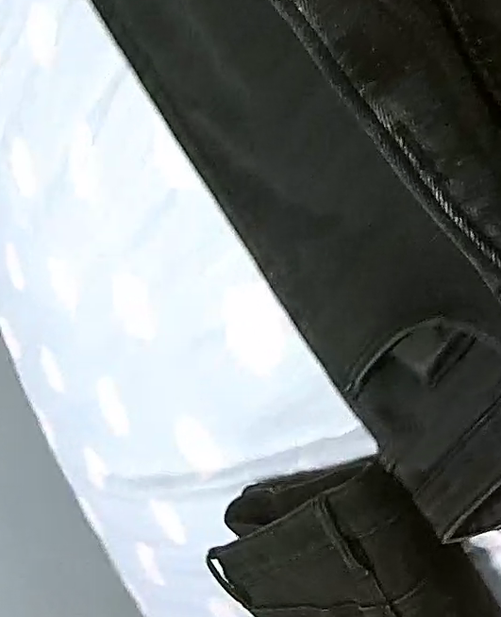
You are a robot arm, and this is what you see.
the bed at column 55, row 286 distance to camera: 0.784 m
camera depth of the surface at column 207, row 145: 0.442 m
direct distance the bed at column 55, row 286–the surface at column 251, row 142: 0.444 m
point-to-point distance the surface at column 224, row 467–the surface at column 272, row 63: 0.359 m
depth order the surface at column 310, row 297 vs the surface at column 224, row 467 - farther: The surface at column 224, row 467
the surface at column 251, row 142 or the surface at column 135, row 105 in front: The surface at column 251, row 142
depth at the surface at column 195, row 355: 0.579 m
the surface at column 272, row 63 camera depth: 0.374 m
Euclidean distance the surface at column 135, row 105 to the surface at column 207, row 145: 0.136 m
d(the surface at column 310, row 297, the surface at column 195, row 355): 0.205 m
